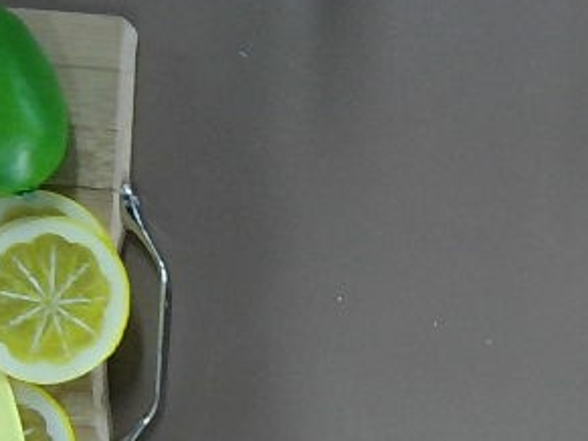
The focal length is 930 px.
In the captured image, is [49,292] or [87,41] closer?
[49,292]

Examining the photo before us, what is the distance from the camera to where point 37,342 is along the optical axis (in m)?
0.35

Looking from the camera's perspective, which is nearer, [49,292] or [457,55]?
[49,292]

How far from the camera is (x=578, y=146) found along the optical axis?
0.36 meters

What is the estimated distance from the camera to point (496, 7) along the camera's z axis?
37.2cm

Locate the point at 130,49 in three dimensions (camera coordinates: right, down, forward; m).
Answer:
(-0.061, -0.064, 0.375)

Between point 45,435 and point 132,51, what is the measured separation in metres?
0.15

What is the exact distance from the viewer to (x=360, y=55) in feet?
1.24

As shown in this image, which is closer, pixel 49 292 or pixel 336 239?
pixel 49 292

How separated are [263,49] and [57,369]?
0.14m

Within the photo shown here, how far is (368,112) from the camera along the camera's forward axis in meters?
0.37

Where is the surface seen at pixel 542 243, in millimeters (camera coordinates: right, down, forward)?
(98, 9, 363)

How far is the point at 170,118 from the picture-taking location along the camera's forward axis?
1.253 ft

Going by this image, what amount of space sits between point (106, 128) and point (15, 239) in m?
0.05

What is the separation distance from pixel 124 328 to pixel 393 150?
126mm

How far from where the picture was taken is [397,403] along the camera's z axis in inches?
14.34

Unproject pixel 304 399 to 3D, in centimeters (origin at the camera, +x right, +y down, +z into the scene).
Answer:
(0.4, 7.1, 36.8)

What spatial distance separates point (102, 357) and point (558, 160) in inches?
7.45

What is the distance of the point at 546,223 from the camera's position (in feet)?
1.19

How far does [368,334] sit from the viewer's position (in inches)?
14.47

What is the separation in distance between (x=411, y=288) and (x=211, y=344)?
82mm
